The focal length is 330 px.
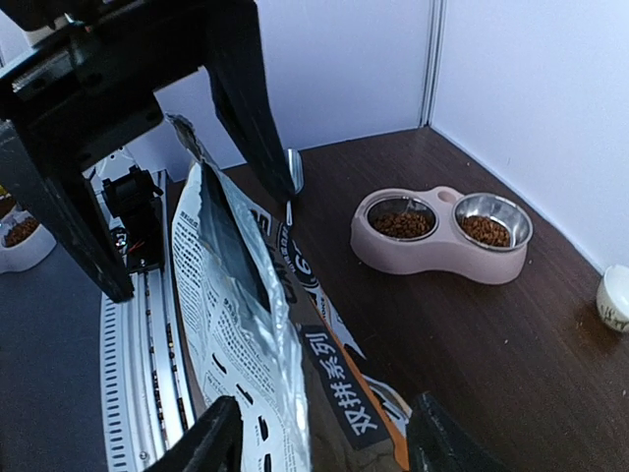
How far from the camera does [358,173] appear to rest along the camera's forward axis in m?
0.69

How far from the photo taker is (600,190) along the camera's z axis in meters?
0.47

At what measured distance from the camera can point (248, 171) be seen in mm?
711

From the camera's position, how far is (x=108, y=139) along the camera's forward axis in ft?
0.42

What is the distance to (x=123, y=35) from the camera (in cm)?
8.7

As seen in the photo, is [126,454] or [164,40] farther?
[126,454]

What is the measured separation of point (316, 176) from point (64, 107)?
60.1 centimetres

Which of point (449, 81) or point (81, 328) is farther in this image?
point (449, 81)

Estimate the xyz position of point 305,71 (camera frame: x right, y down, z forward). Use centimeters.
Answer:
(-3.2, -36.9, 69.9)

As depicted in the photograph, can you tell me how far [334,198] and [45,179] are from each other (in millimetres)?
569

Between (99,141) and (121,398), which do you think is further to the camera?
(121,398)

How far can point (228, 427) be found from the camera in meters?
0.07

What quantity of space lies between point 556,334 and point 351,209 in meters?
0.41

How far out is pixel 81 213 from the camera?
0.11m

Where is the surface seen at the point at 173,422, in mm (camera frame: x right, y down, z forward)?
(-175, 227, 331)

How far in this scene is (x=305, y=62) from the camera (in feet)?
2.25

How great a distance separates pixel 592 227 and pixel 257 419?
2.175ft
